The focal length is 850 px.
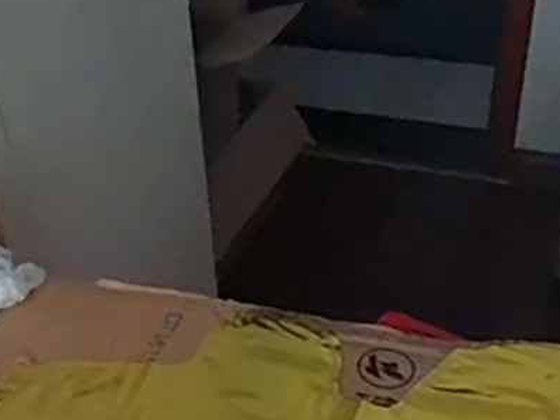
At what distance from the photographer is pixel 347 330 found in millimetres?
606

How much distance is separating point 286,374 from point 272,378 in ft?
0.04

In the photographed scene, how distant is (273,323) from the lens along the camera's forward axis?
620 mm

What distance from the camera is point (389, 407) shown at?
0.54 meters

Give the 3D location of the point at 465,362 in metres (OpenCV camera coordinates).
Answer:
(0.122, 0.101, 0.569)

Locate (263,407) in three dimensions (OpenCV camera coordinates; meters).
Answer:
(-0.010, 0.124, 0.525)

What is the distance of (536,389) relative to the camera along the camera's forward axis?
554 mm

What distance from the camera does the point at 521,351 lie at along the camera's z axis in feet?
1.91

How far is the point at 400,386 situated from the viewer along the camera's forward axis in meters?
0.56

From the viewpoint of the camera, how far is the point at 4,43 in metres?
0.88

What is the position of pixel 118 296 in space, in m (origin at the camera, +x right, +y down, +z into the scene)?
(-0.126, 0.067, 0.649)

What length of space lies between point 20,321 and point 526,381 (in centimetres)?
36.4

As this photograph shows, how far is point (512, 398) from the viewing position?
54.7 centimetres

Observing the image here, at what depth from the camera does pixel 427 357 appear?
0.59 m
